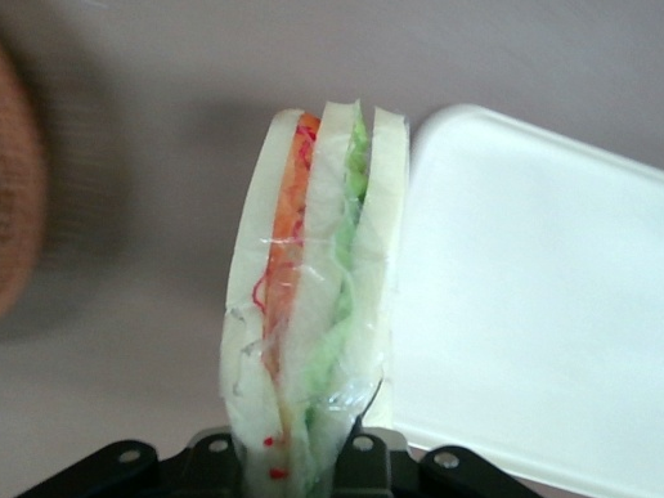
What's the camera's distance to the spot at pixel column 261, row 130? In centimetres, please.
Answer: Maybe 33.5 centimetres.
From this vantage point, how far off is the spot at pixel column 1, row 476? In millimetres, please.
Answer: It's about 462 millimetres away.
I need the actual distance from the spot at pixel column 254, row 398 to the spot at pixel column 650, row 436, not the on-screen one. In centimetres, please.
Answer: Roughly 41.7 centimetres.
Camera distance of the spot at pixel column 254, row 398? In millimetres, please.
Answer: Around 113 millimetres.
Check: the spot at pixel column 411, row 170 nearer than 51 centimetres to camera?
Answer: yes
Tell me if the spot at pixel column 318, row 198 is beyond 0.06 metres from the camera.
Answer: yes
